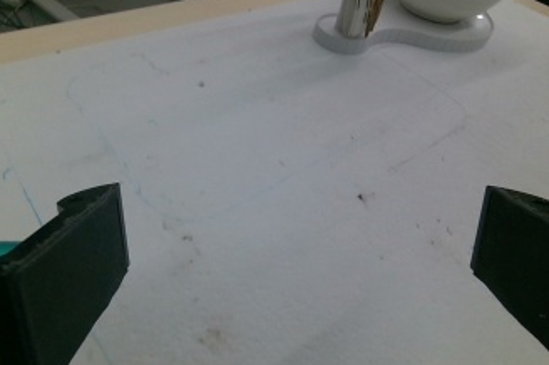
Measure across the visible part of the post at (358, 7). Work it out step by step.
True size: about 2.5 cm
Edges: (342, 4), (368, 9)
Size in pixels = sqrt((368 - 342)^2 + (9 - 4)^2) = 26 px
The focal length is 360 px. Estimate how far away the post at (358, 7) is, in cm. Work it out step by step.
Distance = focal length * true size / size in pixels = 360 * 2.5 / 26 = 34.6 cm
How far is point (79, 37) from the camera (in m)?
0.32
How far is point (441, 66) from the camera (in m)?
0.37
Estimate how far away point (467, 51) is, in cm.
39.8
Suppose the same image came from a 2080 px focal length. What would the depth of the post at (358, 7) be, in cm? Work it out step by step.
Distance = focal length * true size / size in pixels = 2080 * 2.5 / 26 = 200.0 cm
